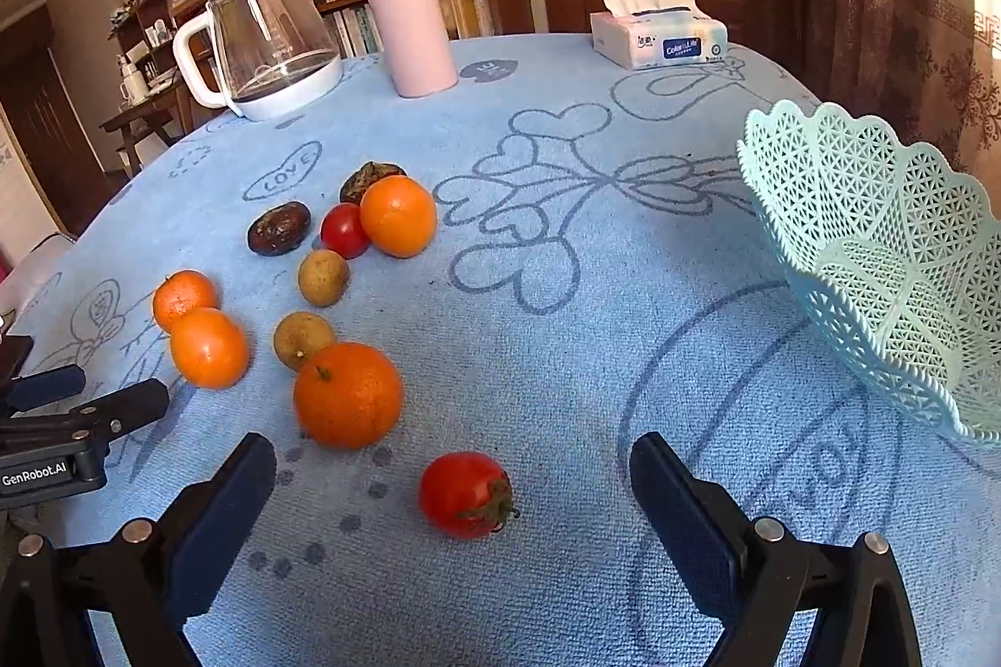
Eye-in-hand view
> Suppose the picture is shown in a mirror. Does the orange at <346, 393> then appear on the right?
yes
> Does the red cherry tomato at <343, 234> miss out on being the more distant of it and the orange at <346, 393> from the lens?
no
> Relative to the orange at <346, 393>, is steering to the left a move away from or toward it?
toward
